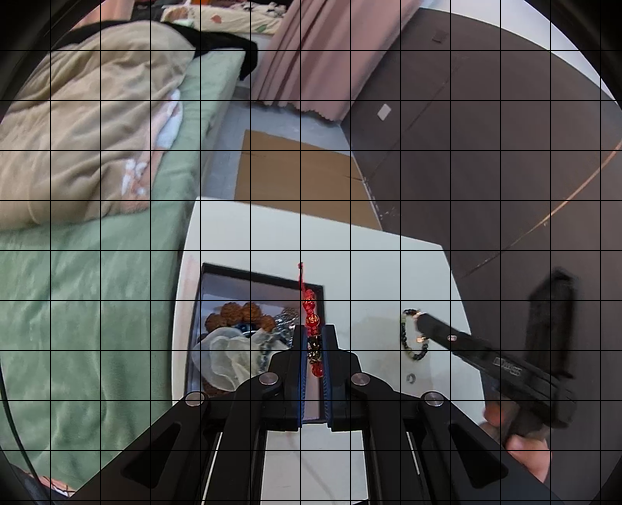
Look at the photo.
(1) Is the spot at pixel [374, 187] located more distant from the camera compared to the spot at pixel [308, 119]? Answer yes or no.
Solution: no
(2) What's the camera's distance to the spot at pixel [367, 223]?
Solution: approx. 109.9 cm
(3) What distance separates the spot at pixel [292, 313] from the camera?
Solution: approx. 24.2 cm
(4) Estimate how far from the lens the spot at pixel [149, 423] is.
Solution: approx. 13.9 cm
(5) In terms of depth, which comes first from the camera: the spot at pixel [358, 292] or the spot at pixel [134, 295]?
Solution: the spot at pixel [134, 295]
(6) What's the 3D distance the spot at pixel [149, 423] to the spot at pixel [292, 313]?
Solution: approx. 18.3 cm
